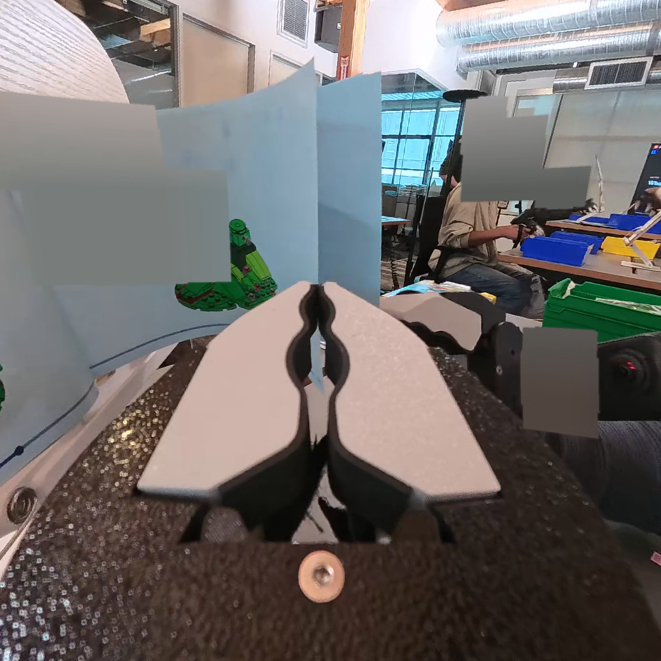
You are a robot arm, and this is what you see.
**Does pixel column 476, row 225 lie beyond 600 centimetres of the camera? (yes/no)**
No.

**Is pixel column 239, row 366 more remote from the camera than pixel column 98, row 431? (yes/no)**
No.

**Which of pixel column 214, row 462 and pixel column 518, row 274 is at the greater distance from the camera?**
Pixel column 518, row 274.

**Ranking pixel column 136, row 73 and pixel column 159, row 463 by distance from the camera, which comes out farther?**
Pixel column 136, row 73.

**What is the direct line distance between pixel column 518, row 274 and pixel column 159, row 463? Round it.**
252 centimetres.

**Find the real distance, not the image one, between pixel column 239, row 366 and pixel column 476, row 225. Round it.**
271 centimetres.

